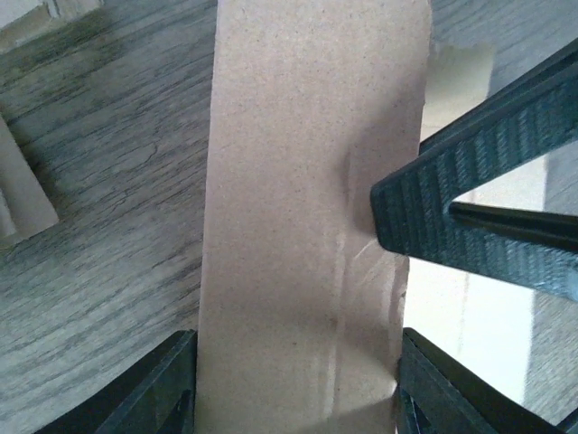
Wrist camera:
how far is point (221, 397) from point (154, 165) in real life It comes to 11.7 centimetres.
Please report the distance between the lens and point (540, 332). The depth is 23.6 centimetres.
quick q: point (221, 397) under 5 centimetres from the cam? No
